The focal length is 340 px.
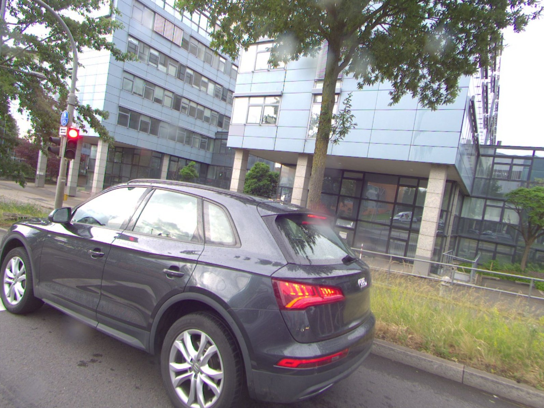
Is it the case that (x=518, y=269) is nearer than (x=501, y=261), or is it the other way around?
(x=518, y=269)

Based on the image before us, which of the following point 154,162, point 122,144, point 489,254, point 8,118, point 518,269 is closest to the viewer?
point 8,118

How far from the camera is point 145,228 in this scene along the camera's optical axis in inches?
123

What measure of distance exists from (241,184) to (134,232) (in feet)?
66.7

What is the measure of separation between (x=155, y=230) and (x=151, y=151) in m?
36.8

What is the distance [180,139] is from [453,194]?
33596 mm

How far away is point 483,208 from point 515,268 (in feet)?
22.8

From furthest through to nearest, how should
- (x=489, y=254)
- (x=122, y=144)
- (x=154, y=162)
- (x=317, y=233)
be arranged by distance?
(x=154, y=162) > (x=122, y=144) > (x=489, y=254) > (x=317, y=233)

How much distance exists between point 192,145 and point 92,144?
533 inches

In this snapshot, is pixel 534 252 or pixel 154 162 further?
pixel 154 162

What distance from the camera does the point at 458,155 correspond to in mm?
15452

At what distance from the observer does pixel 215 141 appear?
146 feet

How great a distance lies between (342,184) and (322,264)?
74.4 ft

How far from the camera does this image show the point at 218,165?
144 feet

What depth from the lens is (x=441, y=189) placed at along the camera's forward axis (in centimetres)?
1622

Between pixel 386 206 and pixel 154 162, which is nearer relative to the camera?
pixel 386 206

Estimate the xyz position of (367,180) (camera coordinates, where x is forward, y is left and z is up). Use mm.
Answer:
(24057, -6782, 1648)

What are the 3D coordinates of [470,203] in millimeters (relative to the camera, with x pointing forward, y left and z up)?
(28377, -16630, 57)

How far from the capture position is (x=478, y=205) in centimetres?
2799

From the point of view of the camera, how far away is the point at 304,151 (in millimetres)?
19762

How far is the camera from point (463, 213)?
2854 centimetres

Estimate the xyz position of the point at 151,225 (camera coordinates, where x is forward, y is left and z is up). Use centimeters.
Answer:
(323, 117, -20)

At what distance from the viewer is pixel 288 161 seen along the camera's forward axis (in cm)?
2565
